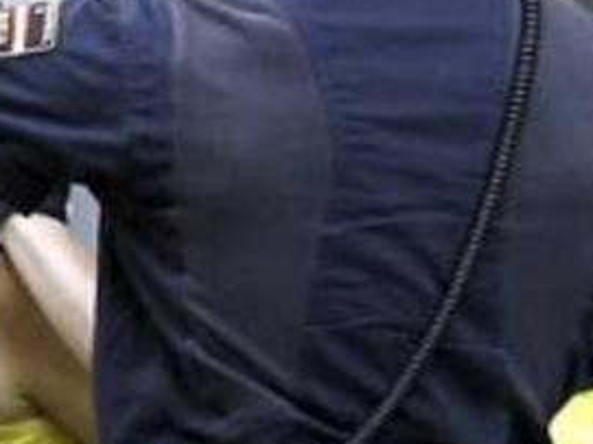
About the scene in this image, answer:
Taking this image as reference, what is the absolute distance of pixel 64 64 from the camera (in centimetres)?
662

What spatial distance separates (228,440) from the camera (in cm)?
671

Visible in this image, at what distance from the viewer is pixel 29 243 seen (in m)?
7.46

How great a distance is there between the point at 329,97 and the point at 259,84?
0.20ft

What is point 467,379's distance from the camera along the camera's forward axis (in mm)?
6763

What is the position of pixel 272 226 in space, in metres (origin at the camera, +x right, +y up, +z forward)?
(-0.02, 0.00, 6.65)

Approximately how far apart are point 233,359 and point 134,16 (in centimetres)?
29

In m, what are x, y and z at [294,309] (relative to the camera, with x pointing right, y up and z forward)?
(0.00, -0.07, 6.68)

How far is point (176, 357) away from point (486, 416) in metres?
0.27

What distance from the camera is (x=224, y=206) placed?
664cm

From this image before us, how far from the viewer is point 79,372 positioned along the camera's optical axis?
750cm

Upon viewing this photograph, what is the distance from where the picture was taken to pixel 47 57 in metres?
6.62

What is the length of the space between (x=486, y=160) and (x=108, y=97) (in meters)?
0.34

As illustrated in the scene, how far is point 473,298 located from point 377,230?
0.41ft

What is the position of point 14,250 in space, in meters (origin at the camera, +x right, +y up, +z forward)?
(-0.26, -0.03, 7.48)

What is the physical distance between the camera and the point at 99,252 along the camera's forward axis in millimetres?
6855

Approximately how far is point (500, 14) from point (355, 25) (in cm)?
17

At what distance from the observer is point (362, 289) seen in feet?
21.9
